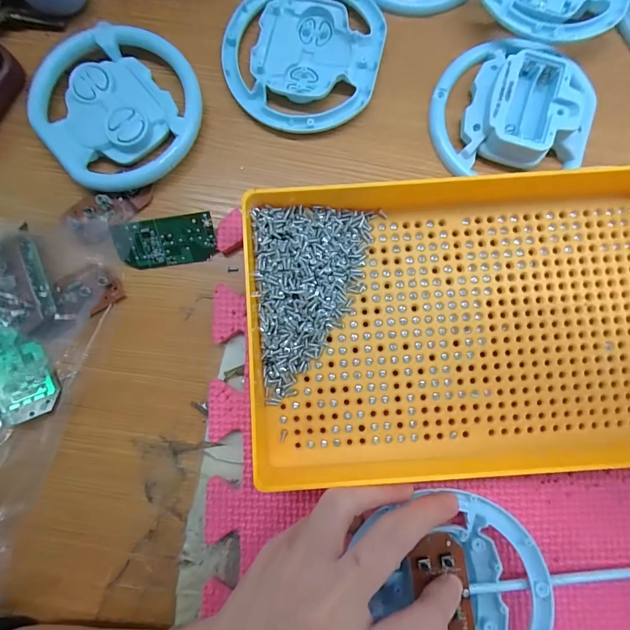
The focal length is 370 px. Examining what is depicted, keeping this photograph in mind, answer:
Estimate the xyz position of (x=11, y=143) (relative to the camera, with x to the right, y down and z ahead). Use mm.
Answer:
(-199, -113, 240)

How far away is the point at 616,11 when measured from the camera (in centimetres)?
22.2

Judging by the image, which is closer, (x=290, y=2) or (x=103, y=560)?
(x=103, y=560)

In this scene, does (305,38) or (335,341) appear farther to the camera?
(305,38)

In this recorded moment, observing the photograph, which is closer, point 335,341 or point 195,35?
point 335,341

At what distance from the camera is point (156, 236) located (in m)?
0.220

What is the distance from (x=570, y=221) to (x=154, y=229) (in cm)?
24.5

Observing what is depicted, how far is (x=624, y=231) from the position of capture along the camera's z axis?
0.212 metres

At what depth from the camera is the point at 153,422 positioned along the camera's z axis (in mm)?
219

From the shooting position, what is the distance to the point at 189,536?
212 millimetres

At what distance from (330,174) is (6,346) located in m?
0.222

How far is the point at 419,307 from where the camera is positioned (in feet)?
0.677

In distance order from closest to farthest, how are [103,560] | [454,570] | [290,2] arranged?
1. [454,570]
2. [103,560]
3. [290,2]

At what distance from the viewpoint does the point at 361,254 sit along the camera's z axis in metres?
0.209

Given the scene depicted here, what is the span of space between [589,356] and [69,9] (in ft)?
1.271

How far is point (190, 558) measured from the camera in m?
0.211

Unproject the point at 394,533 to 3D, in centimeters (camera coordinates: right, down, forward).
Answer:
(3.4, 9.3, 15.7)

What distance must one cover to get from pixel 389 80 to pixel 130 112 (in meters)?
0.166

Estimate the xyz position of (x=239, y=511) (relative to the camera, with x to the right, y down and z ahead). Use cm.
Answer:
(-4.3, 11.0, 20.5)

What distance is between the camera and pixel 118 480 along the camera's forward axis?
218 millimetres

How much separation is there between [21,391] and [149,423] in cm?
7.5

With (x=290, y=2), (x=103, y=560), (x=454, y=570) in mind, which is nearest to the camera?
(x=454, y=570)

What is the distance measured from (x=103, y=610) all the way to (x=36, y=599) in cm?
4.1
